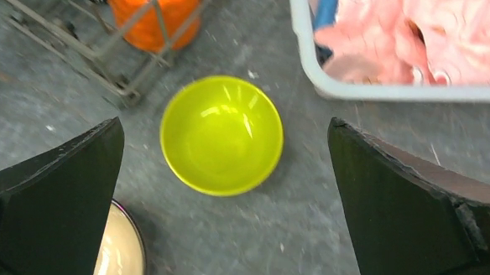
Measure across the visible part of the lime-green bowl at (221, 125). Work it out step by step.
Real size ≈ 11.4 cm
Opposite edges: (160, 135), (283, 135)
Size in the image = 283 - 160 = 123 px
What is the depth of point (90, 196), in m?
0.113
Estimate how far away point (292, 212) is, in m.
0.360
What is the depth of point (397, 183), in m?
0.089
